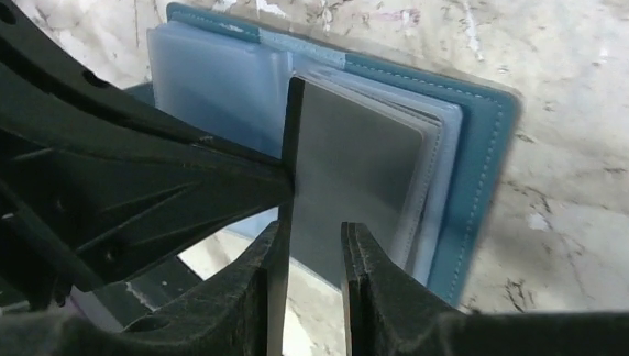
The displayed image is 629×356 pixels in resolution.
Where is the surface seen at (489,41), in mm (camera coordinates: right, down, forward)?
(52, -41, 138)

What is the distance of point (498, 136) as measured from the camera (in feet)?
0.465

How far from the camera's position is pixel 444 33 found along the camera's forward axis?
0.146 metres

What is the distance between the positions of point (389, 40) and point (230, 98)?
0.245 ft

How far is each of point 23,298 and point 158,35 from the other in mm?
115

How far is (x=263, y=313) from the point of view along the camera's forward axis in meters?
0.092

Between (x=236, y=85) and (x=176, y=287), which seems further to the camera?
(x=176, y=287)

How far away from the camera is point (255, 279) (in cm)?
9.6

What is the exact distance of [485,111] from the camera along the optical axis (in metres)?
0.141

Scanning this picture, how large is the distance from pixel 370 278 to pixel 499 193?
0.249ft

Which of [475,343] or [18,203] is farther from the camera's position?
[18,203]

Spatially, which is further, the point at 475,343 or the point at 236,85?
the point at 236,85

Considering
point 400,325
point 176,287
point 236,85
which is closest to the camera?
point 400,325

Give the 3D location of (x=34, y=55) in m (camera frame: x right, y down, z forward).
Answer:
(-0.089, -0.039, 0.154)

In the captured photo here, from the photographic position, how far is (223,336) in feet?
0.216

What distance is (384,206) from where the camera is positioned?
0.167m

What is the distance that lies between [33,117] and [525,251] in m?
0.155

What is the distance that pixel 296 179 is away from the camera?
191 mm

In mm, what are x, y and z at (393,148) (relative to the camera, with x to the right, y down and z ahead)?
(26, -10, 156)

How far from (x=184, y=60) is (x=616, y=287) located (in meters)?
0.181

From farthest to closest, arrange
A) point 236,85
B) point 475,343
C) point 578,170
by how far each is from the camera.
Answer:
point 236,85, point 578,170, point 475,343

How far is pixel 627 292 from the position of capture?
0.134 m

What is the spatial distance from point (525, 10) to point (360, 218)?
88mm
